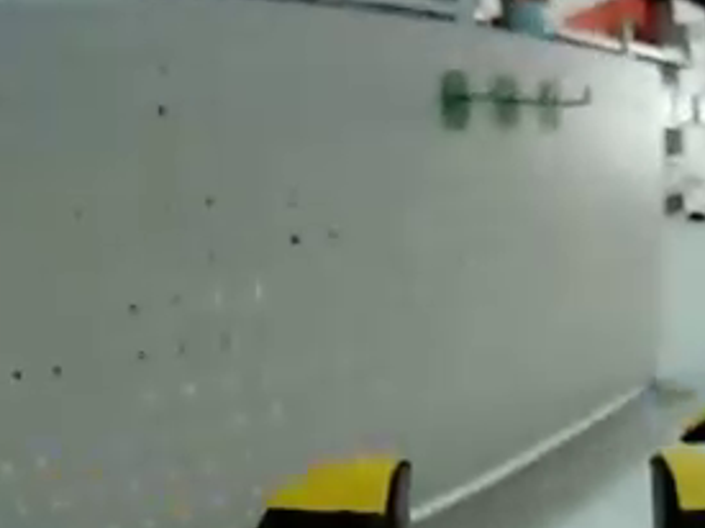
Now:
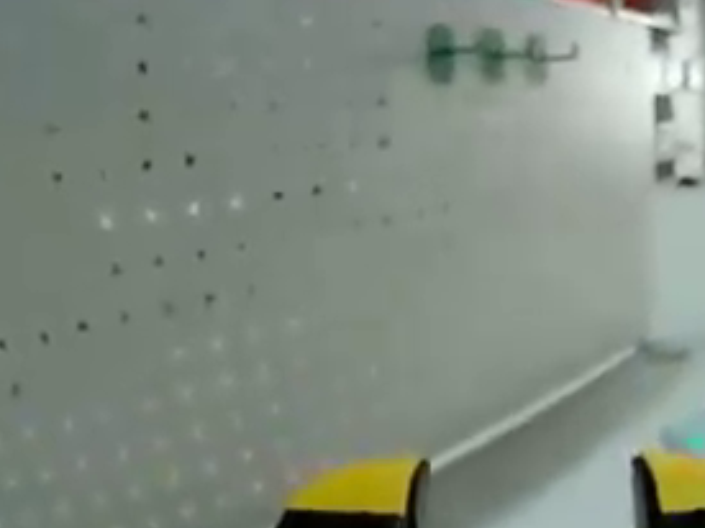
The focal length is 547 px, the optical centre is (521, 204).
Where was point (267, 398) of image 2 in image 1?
[280, 434]
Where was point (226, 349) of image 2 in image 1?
[241, 386]
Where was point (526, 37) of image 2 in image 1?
[540, 83]
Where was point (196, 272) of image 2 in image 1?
[212, 311]
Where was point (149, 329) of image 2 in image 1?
[165, 365]
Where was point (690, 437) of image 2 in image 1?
hidden
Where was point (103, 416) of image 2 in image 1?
[118, 447]
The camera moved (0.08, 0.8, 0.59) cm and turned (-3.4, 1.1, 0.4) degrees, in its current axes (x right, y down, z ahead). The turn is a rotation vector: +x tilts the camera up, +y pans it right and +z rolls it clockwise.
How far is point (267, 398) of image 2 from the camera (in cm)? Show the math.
Match in image 1: (280, 434)
Lens distortion: too large to triangulate
Depth by eye ≈ 29.1 cm
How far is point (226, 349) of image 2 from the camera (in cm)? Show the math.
Match in image 1: (241, 386)
Lens distortion: too large to triangulate
Depth by eye ≈ 27.2 cm
